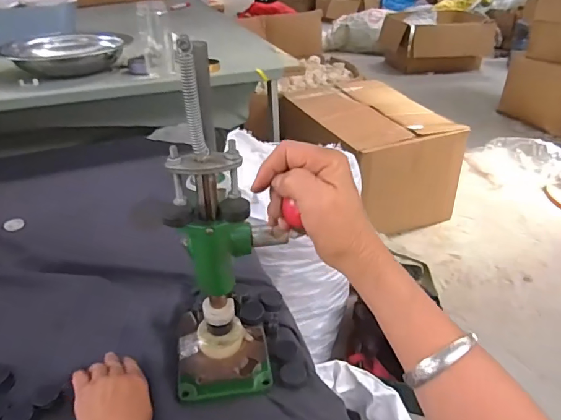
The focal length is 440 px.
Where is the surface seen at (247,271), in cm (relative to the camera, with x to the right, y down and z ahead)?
(-5.4, 10.0, 71.0)

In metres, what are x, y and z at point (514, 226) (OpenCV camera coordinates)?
(0.905, 0.064, 1.678)

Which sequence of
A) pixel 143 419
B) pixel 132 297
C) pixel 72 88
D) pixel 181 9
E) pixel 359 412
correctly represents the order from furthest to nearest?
pixel 181 9 > pixel 72 88 > pixel 359 412 > pixel 132 297 > pixel 143 419

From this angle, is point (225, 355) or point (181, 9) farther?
point (181, 9)

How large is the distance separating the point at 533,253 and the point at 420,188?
485mm

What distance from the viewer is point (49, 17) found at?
1.364m

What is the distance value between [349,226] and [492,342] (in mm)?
1158

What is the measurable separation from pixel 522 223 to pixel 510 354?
66.6 centimetres

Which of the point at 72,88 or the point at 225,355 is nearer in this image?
the point at 225,355

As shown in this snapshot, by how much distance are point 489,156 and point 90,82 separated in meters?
1.695

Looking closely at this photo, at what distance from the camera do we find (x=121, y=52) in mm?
1109

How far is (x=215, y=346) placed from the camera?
54.7 cm

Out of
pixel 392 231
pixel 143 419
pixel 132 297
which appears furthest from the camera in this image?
pixel 392 231

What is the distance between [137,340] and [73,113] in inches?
28.79

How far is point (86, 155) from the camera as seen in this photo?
1.189 m

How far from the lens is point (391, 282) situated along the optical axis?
1.034 ft

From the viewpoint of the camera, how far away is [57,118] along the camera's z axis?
1.089 meters

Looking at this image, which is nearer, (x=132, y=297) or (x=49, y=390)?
(x=49, y=390)

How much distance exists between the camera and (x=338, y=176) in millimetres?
323

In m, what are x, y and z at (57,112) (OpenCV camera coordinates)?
(-0.550, -0.240, 1.081)

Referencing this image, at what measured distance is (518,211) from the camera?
174.8 centimetres

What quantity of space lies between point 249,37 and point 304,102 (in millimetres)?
553

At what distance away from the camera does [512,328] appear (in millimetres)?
1249
